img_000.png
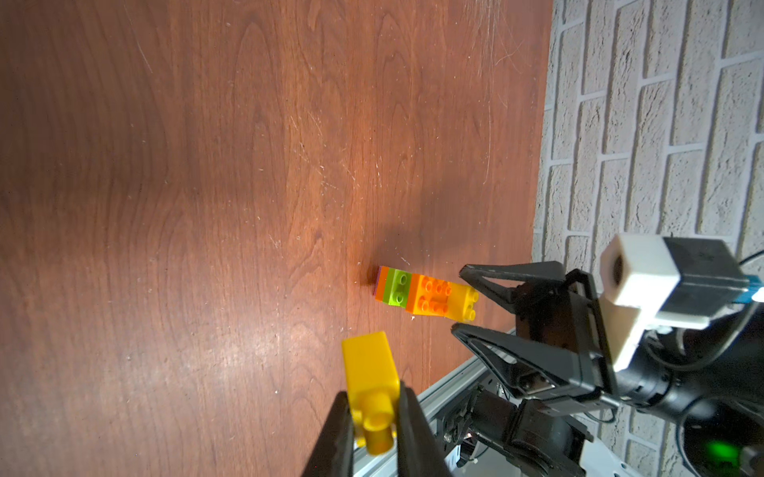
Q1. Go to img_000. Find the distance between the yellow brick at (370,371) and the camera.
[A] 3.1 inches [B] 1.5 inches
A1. A

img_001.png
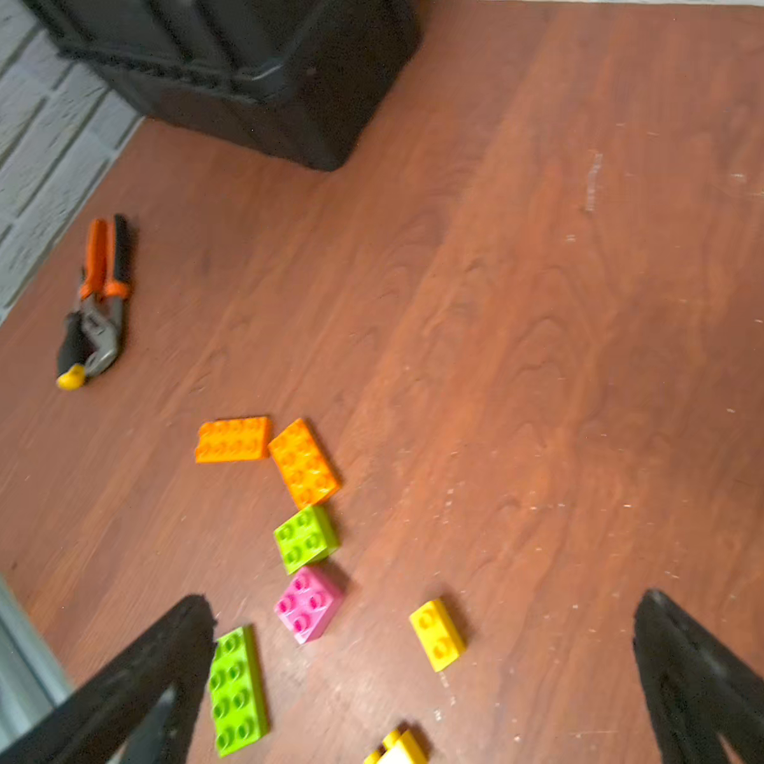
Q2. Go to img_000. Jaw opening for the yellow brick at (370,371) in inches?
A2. 0.6 inches

